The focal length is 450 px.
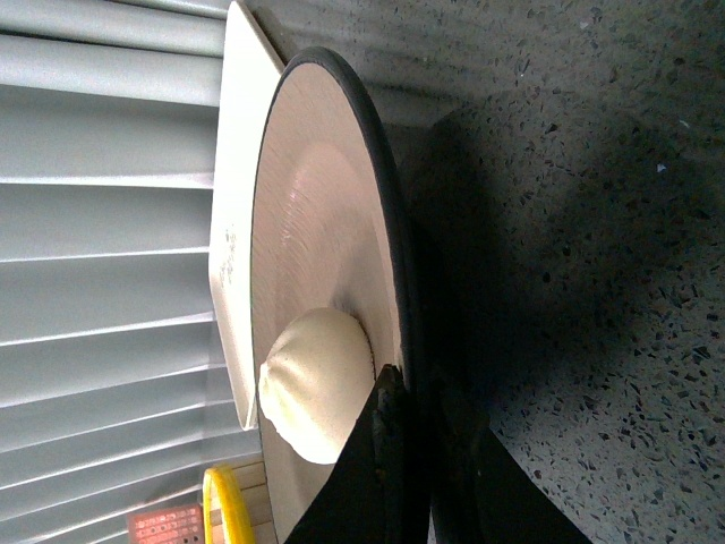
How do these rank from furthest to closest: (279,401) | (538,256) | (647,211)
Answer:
(279,401) → (538,256) → (647,211)

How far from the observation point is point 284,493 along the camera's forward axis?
0.785 feet

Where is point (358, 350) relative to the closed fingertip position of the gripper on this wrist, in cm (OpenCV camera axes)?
(-0.9, 0.4, 6.6)

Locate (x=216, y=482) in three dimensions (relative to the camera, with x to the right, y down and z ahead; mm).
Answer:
(-115, 161, 352)

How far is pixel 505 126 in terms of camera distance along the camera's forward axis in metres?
0.144

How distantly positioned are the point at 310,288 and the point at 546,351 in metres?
0.128

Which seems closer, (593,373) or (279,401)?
(593,373)

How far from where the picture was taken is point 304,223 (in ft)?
0.733

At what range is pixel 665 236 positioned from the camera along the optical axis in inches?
4.03

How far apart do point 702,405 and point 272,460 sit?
21.3cm

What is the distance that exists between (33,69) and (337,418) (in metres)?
0.466

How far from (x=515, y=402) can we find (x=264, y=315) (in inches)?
6.85

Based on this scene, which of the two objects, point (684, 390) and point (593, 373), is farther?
point (593, 373)

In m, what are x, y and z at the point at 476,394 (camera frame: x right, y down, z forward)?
(0.042, 0.043, 0.166)

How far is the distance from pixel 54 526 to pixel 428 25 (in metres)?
1.362

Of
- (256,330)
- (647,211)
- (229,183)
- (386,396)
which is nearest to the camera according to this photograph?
(386,396)

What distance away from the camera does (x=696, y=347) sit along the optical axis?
9.8 cm

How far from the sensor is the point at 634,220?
0.109 m

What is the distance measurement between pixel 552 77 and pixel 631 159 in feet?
0.117

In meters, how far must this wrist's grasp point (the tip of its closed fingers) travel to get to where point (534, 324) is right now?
0.060

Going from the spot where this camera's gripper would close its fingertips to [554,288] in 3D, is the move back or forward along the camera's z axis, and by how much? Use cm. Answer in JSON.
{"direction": "forward", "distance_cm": 3.1}

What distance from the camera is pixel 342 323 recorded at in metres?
0.173

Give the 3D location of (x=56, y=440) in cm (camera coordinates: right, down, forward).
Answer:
(-57.3, 30.4, 83.4)

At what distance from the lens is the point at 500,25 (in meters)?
0.143

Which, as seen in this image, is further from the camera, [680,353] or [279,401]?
[279,401]

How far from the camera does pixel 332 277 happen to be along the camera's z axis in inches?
8.13

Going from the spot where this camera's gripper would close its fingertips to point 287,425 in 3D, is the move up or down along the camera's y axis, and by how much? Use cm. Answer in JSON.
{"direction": "down", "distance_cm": 3.1}
